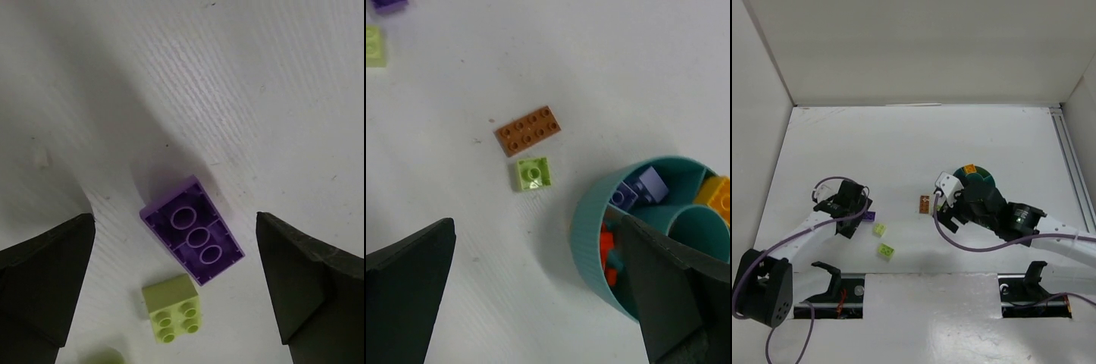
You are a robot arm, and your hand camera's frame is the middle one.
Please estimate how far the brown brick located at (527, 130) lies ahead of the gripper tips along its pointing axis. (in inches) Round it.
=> It's 6 inches.
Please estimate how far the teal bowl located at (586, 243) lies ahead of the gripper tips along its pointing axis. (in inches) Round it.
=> It's 2 inches.
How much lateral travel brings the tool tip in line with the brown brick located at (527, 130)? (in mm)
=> Looks like 16 millimetres left.
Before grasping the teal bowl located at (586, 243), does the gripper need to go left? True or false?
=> false
